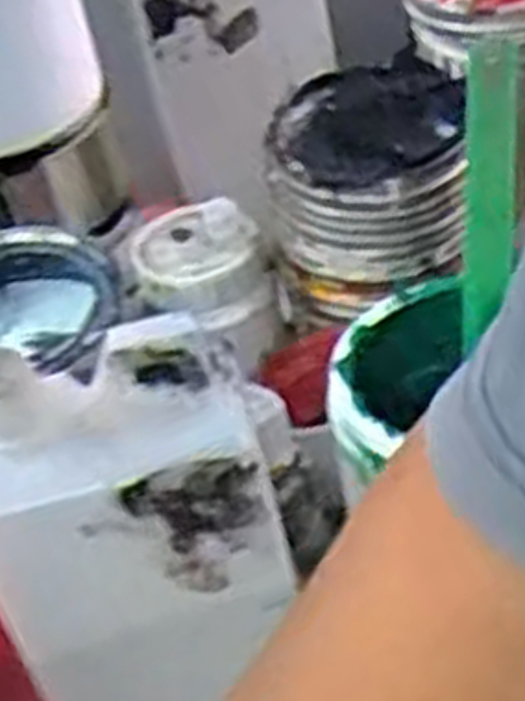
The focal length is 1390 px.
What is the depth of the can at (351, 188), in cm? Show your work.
Opposite edges: (342, 70), (342, 329)
Actual size ≈ 12.7 cm
Apparent size = 329 - 70 = 259 px
Depth = focal length × actual size / apparent size = 1390 × 12.7 / 259 = 68.2 cm
